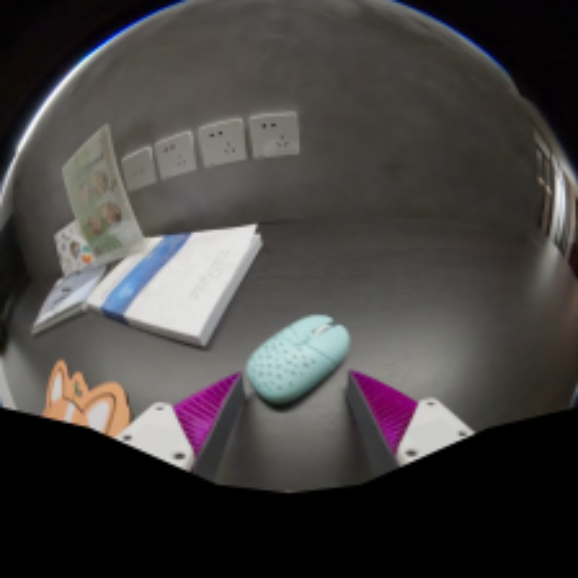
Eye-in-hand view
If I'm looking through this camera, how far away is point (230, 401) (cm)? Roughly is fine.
About 13 cm.

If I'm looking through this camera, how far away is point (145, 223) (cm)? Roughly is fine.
About 45 cm.

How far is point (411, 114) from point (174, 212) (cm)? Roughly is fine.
About 56 cm.

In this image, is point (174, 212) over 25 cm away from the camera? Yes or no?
Yes.

